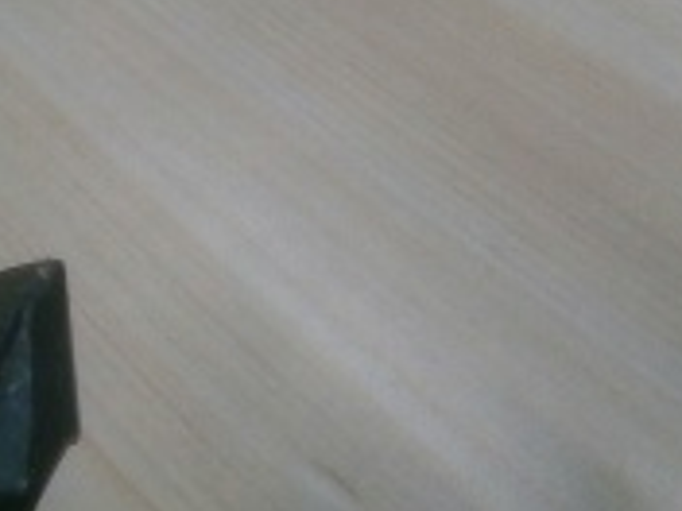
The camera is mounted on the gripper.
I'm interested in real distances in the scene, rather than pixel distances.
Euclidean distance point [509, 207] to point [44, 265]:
3.4 in
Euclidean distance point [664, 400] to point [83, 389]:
3.7 in
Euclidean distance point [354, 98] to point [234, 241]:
1.5 in
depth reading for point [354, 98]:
6.5 in
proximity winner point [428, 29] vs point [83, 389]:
point [83, 389]
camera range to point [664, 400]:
5.2 in
